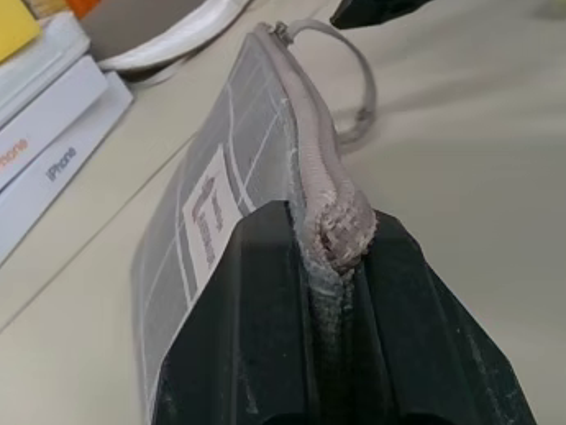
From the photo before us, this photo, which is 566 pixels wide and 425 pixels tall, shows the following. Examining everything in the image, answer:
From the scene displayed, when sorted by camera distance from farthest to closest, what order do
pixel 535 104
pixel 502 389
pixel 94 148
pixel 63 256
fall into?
1. pixel 94 148
2. pixel 63 256
3. pixel 535 104
4. pixel 502 389

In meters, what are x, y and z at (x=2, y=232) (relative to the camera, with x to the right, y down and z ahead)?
(-0.162, 0.011, 0.366)

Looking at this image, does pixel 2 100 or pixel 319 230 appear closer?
pixel 319 230

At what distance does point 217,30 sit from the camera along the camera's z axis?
484 millimetres

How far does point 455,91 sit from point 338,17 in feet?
0.226

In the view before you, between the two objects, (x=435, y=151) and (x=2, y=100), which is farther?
(x=2, y=100)

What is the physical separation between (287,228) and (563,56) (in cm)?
23.4

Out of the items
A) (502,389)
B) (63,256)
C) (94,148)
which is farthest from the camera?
(94,148)

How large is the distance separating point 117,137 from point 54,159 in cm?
4.8

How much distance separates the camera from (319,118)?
0.106 meters

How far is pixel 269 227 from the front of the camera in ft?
0.259

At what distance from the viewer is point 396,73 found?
321 millimetres

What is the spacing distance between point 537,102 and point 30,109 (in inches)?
11.27

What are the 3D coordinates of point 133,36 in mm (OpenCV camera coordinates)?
(-110, -129, 462)

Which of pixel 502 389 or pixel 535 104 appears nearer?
pixel 502 389

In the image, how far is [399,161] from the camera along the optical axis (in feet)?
0.868

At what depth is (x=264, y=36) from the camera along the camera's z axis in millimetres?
184

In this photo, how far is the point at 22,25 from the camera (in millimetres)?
379

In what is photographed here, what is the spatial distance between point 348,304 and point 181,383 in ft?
0.068

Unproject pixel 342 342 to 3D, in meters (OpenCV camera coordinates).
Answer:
(0.006, 0.014, 0.073)

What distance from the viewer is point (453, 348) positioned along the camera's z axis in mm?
66

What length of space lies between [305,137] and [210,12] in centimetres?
40.9

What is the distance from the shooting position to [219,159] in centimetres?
16.8
